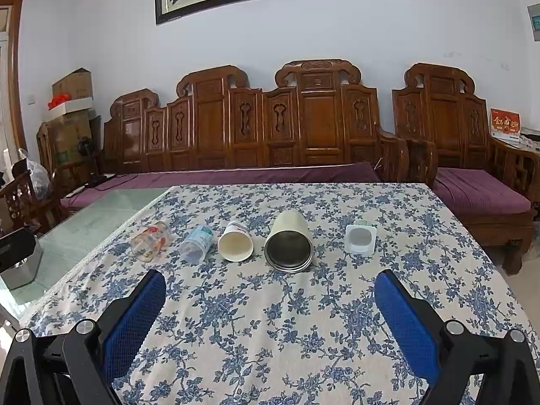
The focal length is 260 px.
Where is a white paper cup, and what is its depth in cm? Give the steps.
Location: (235, 243)
Opposite edges: (222, 234), (252, 251)
Apparent size = sqrt((252 - 222)^2 + (251 - 234)^2) = 34 px
Real size: about 7.1 cm
Depth = focal length * real size / apparent size = 260 * 7.1 / 34 = 54.3 cm
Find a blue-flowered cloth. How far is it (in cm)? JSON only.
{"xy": [258, 361], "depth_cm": 30.1}
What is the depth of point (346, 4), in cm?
122.5
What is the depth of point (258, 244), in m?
0.58
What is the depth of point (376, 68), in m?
1.35
